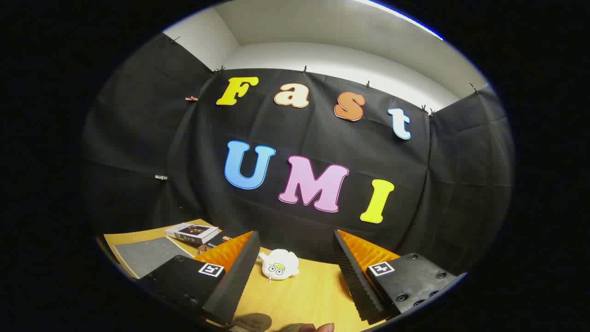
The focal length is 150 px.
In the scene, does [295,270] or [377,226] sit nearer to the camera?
[295,270]

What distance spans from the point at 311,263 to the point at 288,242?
221 mm

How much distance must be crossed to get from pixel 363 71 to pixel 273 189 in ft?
4.717

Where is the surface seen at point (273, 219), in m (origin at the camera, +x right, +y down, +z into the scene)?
(-0.158, 0.323, 0.852)

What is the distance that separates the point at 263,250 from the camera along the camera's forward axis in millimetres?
724

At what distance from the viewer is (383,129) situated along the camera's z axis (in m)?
0.894

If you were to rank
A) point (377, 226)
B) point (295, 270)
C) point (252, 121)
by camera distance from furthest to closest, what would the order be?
point (252, 121) → point (377, 226) → point (295, 270)

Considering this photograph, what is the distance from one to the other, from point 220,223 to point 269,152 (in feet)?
2.117

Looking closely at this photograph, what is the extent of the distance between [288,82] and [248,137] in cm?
58.1

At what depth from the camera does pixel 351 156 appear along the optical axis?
0.875 metres

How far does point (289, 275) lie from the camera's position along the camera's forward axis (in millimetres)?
483

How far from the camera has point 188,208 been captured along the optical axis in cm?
88.8

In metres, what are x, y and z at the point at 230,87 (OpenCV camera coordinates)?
(-0.582, -0.809, 0.988)

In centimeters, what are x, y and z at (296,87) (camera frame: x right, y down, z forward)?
(-2.2, -71.7, 96.1)

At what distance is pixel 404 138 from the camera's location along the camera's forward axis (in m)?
0.875

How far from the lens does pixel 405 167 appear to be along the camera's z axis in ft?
2.778

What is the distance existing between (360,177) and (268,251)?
28.51 inches

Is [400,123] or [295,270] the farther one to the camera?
[400,123]

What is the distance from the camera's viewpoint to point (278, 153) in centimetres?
90.4

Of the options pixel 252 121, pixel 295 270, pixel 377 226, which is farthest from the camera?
pixel 252 121

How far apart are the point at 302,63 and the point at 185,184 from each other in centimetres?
153.9

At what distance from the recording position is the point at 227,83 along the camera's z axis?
0.994 m
